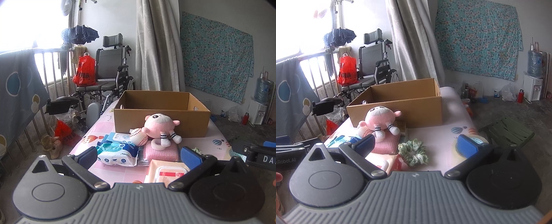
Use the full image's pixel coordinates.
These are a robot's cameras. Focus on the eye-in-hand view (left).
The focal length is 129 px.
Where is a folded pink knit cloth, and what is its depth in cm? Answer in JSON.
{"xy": [161, 152], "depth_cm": 37.7}
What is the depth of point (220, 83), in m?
1.631
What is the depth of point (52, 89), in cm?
145.8
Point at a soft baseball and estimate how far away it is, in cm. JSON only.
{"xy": [138, 137], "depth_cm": 41.3}
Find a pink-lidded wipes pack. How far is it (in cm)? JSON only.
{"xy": [170, 172], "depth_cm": 29.6}
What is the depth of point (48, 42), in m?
1.191
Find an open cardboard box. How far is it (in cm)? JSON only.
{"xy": [192, 123], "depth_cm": 48.4}
